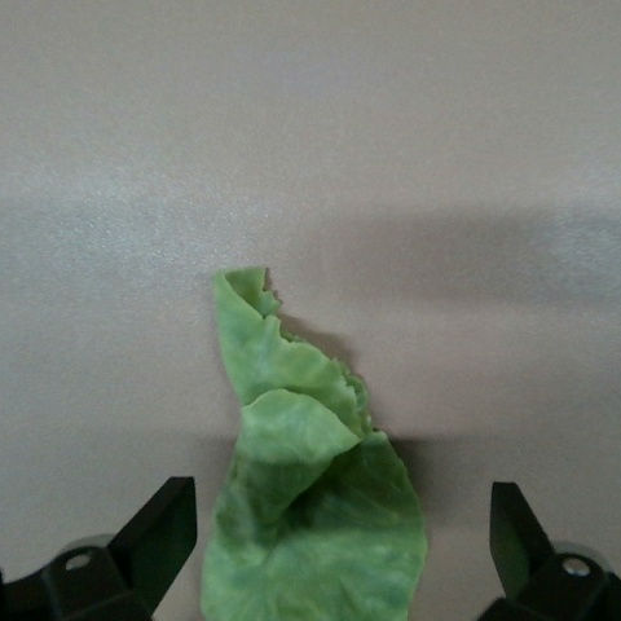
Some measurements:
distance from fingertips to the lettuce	1.5 centimeters
